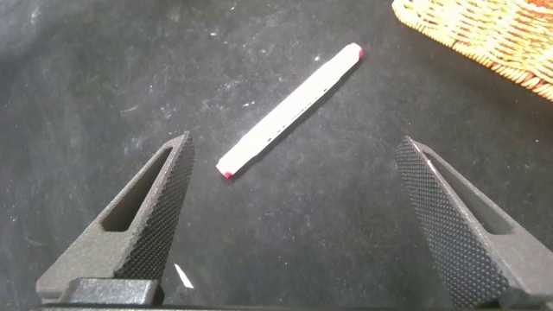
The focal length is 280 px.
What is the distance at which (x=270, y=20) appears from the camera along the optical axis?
276 mm

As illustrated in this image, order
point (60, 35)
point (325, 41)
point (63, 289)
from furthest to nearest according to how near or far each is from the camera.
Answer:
point (60, 35)
point (325, 41)
point (63, 289)

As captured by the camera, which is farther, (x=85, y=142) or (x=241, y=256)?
(x=85, y=142)

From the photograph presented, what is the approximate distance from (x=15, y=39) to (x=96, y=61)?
0.527ft

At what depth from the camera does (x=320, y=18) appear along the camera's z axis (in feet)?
0.859

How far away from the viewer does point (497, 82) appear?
0.660 ft

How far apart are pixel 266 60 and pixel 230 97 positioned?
48 millimetres

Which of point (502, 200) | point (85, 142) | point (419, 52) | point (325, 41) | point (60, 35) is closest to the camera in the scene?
point (502, 200)

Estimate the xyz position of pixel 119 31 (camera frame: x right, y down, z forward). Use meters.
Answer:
(-0.181, -0.149, 0.325)

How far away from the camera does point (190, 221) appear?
0.718 ft

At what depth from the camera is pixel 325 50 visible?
24.7cm

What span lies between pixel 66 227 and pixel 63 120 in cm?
12.0

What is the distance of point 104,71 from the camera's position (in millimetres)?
306

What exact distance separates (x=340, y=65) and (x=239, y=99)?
9.0 cm

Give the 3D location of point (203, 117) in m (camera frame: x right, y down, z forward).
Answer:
(-0.063, -0.037, 0.251)

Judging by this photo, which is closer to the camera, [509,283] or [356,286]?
[509,283]

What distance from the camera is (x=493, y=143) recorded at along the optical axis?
0.187 m

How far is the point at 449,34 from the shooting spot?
21.3 cm

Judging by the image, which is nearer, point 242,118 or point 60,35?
point 242,118

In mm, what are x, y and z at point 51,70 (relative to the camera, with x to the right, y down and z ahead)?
(-264, -104, 328)

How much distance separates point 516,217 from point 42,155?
0.401m

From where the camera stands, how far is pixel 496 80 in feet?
0.663

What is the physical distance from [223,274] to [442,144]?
0.179 meters
